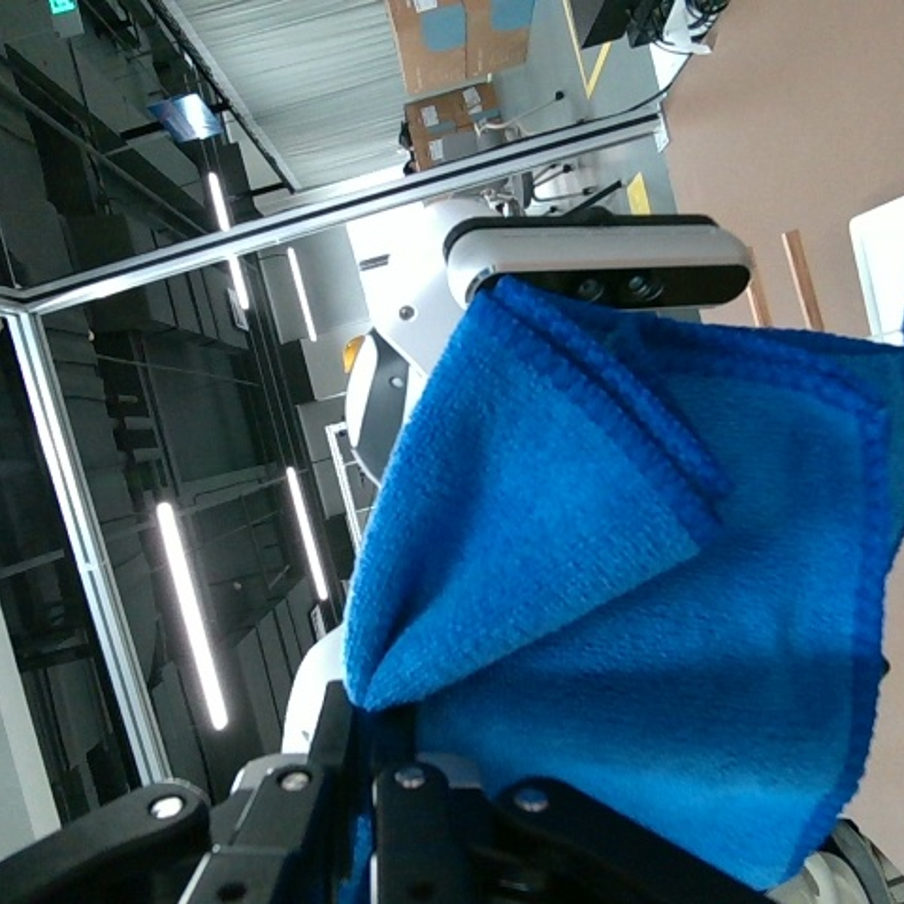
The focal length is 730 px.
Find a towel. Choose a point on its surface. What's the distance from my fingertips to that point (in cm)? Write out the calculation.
Where the fingertips would meet: at (370, 720), depth ≈ 16.4 cm
Towel: at (637, 522), depth ≈ 13.6 cm
Ahead = object depth − fingertip depth = 13.6 − 16.4 = -2.8 cm
Right of the fingertips ≈ 5.2 cm
Down from the fingertips ≈ -4.7 cm
Distance = √(ahead² + right² + down²) = √((-2.8)² + 5.2² + (-4.7)²) = 7.5 cm
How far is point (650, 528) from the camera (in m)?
0.136
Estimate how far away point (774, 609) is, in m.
0.154
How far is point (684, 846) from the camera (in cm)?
15.4
